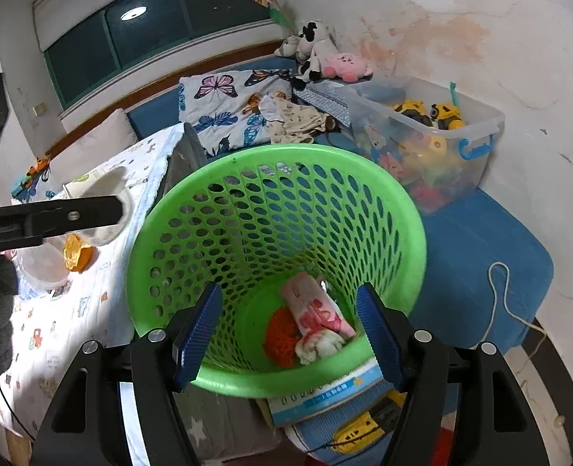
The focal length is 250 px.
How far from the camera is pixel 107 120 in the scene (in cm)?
95.8

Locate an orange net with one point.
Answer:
(281, 337)

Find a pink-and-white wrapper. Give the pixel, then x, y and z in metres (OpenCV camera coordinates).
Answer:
(319,317), at (0.048, 0.124, 0.346)

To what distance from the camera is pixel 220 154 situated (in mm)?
1060

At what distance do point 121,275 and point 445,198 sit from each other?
2.222 feet

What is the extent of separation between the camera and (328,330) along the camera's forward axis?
318 mm

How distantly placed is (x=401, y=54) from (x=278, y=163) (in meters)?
0.786

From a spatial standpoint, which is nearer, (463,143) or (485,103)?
(463,143)

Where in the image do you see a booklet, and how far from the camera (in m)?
(327, 397), 0.296 m

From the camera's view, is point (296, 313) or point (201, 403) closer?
point (201, 403)

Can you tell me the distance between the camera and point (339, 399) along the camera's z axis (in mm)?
288

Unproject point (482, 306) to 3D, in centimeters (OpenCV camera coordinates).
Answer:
(38.6, 15.0, 35.7)

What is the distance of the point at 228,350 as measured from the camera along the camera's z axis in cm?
29.5

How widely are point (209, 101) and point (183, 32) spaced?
114.3cm

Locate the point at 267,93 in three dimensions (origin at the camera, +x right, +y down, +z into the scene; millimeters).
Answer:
(-93, -683, 1076)

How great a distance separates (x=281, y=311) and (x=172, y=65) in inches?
77.76

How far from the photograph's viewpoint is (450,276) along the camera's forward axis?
428mm

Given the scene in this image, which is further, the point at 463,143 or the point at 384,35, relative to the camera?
the point at 384,35

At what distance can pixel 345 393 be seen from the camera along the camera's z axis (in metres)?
0.292

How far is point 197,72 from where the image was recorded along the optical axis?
1251mm
